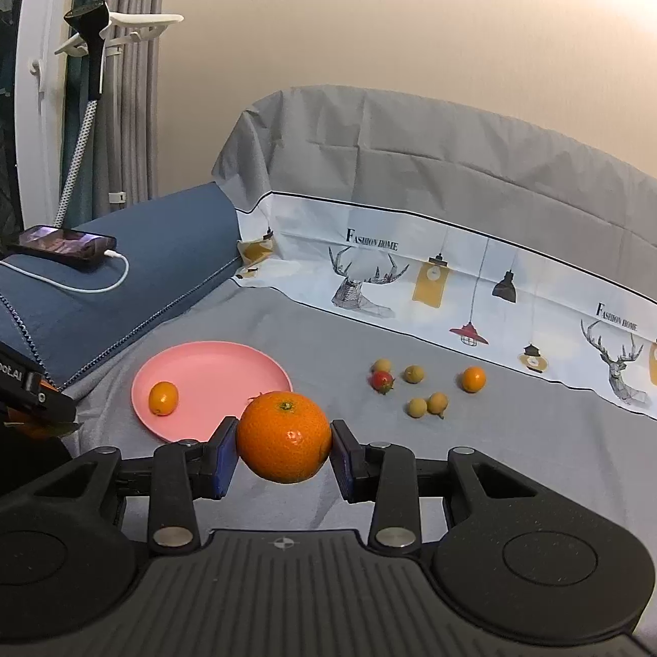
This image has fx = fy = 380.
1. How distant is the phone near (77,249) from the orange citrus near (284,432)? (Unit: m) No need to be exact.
0.43 m
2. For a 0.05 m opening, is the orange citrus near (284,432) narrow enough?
yes
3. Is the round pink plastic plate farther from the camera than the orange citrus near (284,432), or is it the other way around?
the round pink plastic plate
